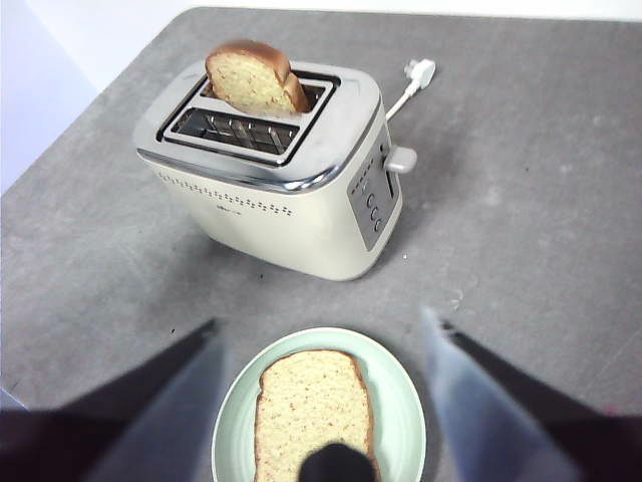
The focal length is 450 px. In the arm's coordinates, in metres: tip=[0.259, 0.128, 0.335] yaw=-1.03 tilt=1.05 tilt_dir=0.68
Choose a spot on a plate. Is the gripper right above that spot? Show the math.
Plate: pixel (397, 414)
Spot straight below the gripper: below the picture
Error right in the picture ≈ -0.003 m
Error up in the picture ≈ 0.071 m
Picture right, in the arm's axes = (cos(yaw), sin(yaw)) = (cos(-1.03), sin(-1.03)) = (0.515, -0.857)
Picture up, in the arm's axes = (-sin(yaw), cos(yaw)) = (0.857, 0.515)
Move = error right × picture right + error up × picture up = -0.003 × (0.515, -0.857) + 0.071 × (0.857, 0.515) = (0.059, 0.039) m
Target = tip + move = (0.259, 0.128) + (0.059, 0.039) = (0.318, 0.167) m
Length of the move = √(0.059² + 0.039²) = 0.071 m
Lined up (within 0.02 m)? 0.071 ≥ 0.02, so no
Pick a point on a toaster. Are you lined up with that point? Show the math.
Toaster: pixel (295, 190)
Spot straight below the gripper: below the picture
Error right in the picture ≈ -0.061 m
Error up in the picture ≈ 0.205 m
Picture right, in the arm's axes = (cos(yaw), sin(yaw)) = (cos(-1.03), sin(-1.03)) = (0.515, -0.857)
Picture up, in the arm's axes = (-sin(yaw), cos(yaw)) = (0.857, 0.515)
Move = error right × picture right + error up × picture up = -0.061 × (0.515, -0.857) + 0.205 × (0.857, 0.515) = (0.144, 0.158) m
Target = tip + move = (0.259, 0.128) + (0.144, 0.158) = (0.403, 0.286) m
Length of the move = √(0.144² + 0.158²) = 0.214 m
Lined up (within 0.02 m)? 0.214 ≥ 0.02, so no
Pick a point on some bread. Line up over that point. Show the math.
Bread: pixel (251, 75)
Spot straight below the gripper: below the picture
Error right in the picture ≈ -0.105 m
Error up in the picture ≈ 0.340 m
Picture right, in the arm's axes = (cos(yaw), sin(yaw)) = (cos(-1.03), sin(-1.03)) = (0.515, -0.857)
Picture up, in the arm's axes = (-sin(yaw), cos(yaw)) = (0.857, 0.515)
Move = error right × picture right + error up × picture up = -0.105 × (0.515, -0.857) + 0.340 × (0.857, 0.515) = (0.237, 0.265) m
Target = tip + move = (0.259, 0.128) + (0.237, 0.265) = (0.496, 0.393) m
Length of the move = √(0.237² + 0.265²) = 0.356 m
Lined up before moving (within 0.02 m)? 0.356 ≥ 0.02, so no
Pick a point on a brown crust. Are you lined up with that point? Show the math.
Brown crust: pixel (353, 360)
Spot straight below the gripper: below the picture
Error right in the picture ≈ -0.041 m
Error up in the picture ≈ 0.122 m
Picture right, in the arm's axes = (cos(yaw), sin(yaw)) = (cos(-1.03), sin(-1.03)) = (0.515, -0.857)
Picture up, in the arm's axes = (-sin(yaw), cos(yaw)) = (0.857, 0.515)
Move = error right × picture right + error up × picture up = -0.041 × (0.515, -0.857) + 0.122 × (0.857, 0.515) = (0.083, 0.098) m
Target = tip + move = (0.259, 0.128) + (0.083, 0.098) = (0.342, 0.226) m
Length of the move = √(0.083² + 0.098²) = 0.128 m
Lined up (within 0.02 m)? 0.128 ≥ 0.02, so no
